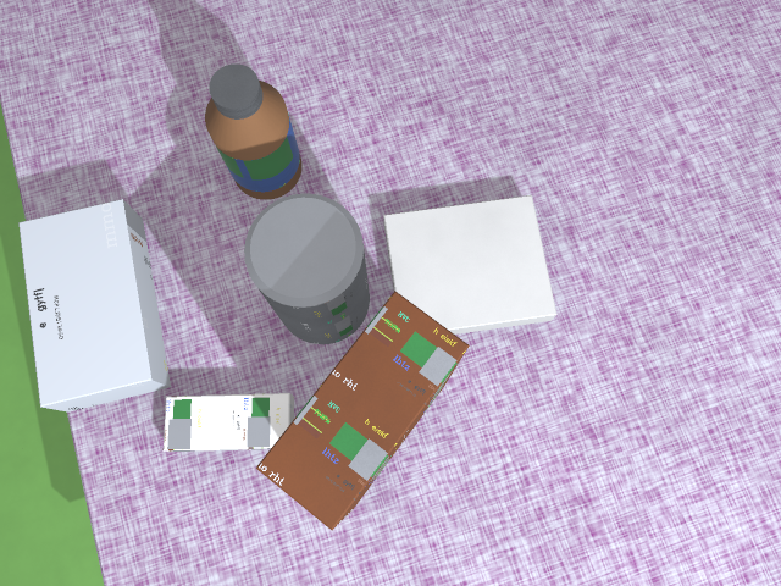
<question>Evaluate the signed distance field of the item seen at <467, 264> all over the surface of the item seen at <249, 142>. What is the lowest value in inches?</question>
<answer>2.9 in.</answer>
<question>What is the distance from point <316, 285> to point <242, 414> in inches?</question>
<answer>5.2 in.</answer>
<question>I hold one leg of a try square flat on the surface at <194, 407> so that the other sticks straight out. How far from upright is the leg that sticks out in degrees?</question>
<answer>0°.</answer>
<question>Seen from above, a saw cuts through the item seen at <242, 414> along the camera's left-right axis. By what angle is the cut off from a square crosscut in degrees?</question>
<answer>89°.</answer>
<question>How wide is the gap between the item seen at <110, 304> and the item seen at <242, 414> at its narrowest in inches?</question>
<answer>0.4 in.</answer>
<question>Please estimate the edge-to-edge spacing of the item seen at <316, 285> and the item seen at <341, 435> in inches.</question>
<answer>1.1 in.</answer>
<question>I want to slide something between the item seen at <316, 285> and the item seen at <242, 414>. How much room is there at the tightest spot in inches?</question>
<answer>1.5 in.</answer>
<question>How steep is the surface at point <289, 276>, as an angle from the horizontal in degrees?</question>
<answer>0°.</answer>
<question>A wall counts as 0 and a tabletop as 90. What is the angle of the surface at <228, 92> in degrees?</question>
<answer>90°.</answer>
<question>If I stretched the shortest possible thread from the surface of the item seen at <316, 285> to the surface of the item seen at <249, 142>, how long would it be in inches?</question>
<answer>2.1 in.</answer>
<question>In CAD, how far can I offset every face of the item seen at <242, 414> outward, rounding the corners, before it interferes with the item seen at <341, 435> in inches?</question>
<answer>0.5 in.</answer>
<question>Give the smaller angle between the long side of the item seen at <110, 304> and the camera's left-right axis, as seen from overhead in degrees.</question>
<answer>76°.</answer>
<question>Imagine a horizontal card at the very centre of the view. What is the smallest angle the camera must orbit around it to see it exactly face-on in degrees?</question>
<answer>15°.</answer>
